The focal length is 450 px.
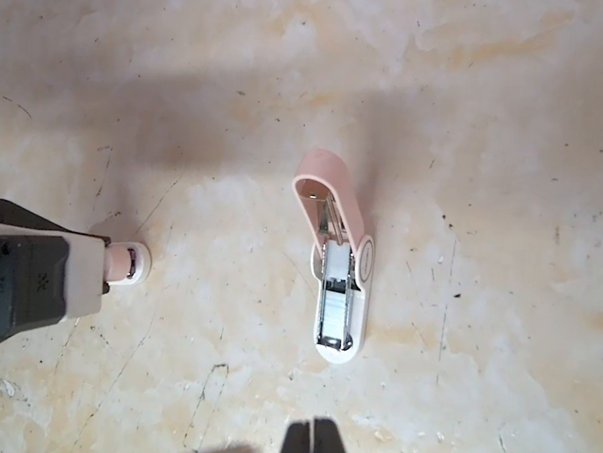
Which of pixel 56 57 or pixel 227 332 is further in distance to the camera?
pixel 56 57

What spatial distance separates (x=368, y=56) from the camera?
0.841 feet

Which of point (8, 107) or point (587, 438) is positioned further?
point (8, 107)

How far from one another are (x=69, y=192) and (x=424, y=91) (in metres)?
0.28

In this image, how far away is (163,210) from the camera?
12.39 inches

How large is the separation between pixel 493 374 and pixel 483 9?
17.4cm

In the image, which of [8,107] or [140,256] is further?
[8,107]

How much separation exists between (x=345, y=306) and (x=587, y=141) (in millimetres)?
138

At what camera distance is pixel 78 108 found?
0.36 meters

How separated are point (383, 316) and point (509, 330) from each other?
0.06 m

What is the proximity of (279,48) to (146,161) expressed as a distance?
123 mm

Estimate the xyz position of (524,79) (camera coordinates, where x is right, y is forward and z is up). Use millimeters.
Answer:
(111, 221, 69)

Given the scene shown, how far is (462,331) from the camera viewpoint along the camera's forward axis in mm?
229

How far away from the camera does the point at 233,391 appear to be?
0.28 meters

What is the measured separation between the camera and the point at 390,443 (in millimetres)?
241

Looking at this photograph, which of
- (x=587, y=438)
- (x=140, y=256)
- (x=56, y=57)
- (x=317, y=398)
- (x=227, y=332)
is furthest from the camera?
(x=56, y=57)

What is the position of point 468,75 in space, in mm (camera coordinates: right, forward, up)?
(88, 232, 74)

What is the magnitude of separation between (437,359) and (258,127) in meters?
0.16

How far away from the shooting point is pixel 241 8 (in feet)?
0.97

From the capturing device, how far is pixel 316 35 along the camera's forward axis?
10.68 inches

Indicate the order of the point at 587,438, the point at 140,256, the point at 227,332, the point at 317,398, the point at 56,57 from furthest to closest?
the point at 56,57
the point at 140,256
the point at 227,332
the point at 317,398
the point at 587,438

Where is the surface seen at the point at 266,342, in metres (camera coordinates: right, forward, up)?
(-0.021, 0.275, -0.064)

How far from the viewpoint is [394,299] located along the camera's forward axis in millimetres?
244
